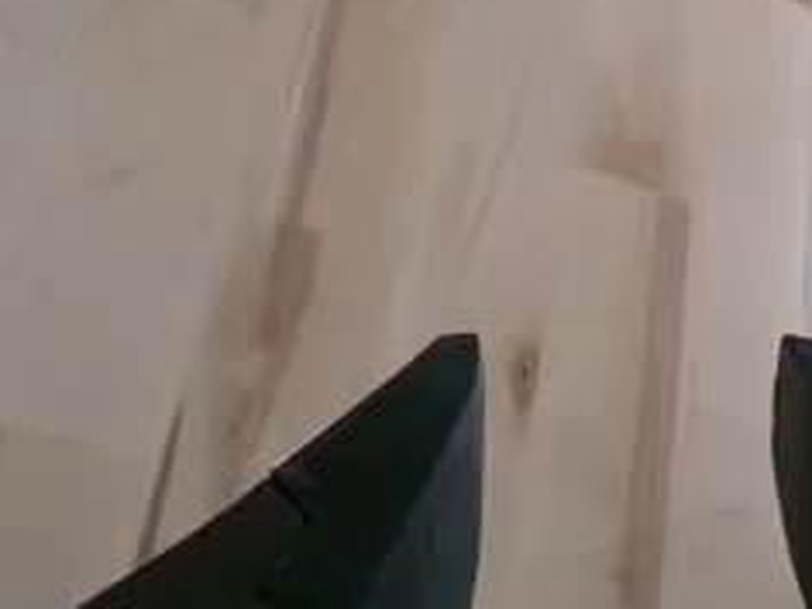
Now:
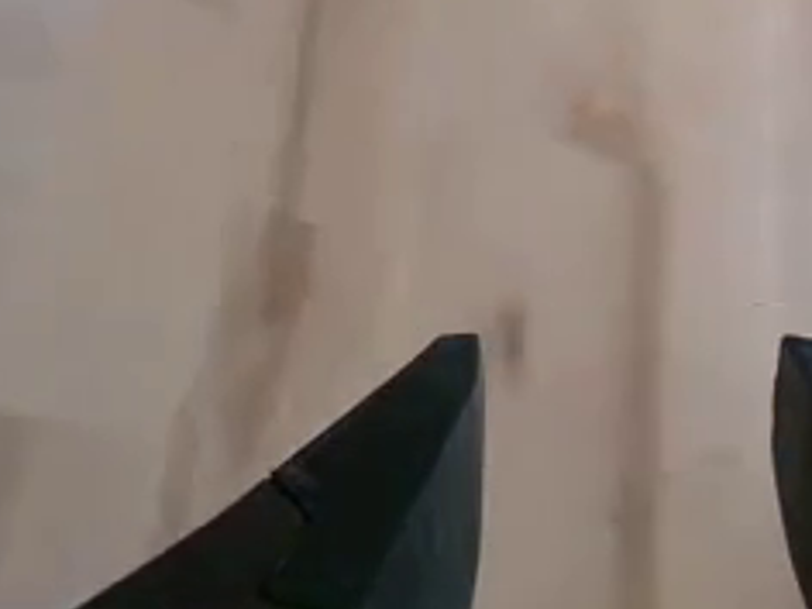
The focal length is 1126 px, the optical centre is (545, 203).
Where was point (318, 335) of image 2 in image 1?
[317, 356]
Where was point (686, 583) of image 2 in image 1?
out of view
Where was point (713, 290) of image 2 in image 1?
[732, 335]
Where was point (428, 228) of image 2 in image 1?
[441, 249]
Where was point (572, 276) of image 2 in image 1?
[588, 311]
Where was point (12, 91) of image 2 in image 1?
[10, 69]
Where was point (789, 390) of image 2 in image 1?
on the gripper
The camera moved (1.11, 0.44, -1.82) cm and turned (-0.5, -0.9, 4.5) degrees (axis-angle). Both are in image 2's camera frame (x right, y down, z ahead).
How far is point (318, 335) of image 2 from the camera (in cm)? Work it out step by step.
Match in image 1: (317, 356)
Lens distortion: small
With the camera's turn undone = (317, 356) rotated by (0.5, 0.9, -4.5) degrees = (348, 362)
Parallax in x = 348 - 318 = 30 px
Pixels from centre = 348 - 545 = -197 px
Depth = (focal length * move right - pixels from centre * move ahead) / parallax = (1126 * 1.11 - (-197) * (-1.82)) / 30 = (1249.86 - 358.54) / 30 = 891.32 / 30 = 29.7 cm
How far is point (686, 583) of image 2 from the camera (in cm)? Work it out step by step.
Match in image 1: out of view, so can't triangulate
Estimated depth: about 30.9 cm
